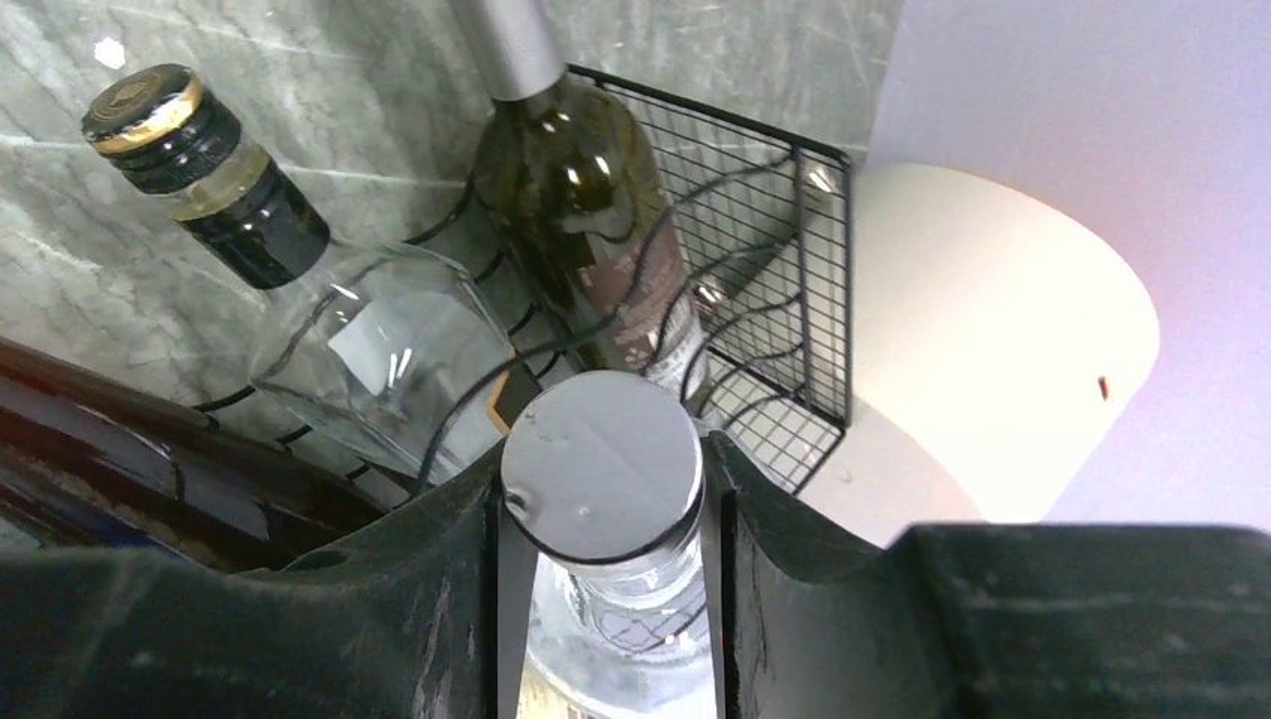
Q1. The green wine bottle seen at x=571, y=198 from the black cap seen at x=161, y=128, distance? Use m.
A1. The segment joining the green wine bottle seen at x=571, y=198 and the black cap seen at x=161, y=128 has a length of 0.129 m.

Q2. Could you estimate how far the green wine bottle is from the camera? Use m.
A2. The green wine bottle lies at roughly 0.245 m from the camera.

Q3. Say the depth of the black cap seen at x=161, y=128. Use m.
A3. From the lens, the black cap seen at x=161, y=128 is about 0.144 m away.

